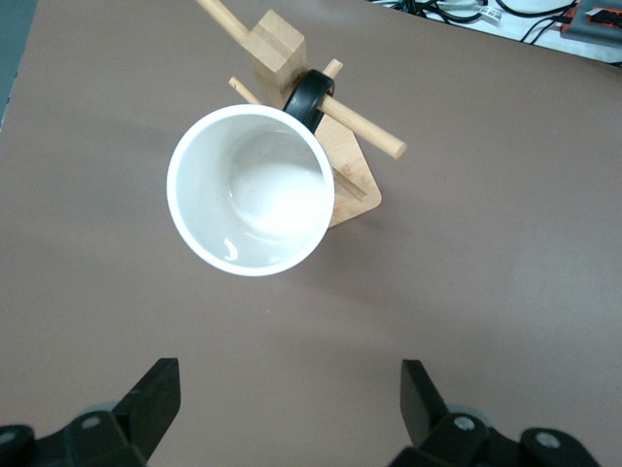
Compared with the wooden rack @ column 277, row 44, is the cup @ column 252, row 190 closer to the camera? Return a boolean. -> false
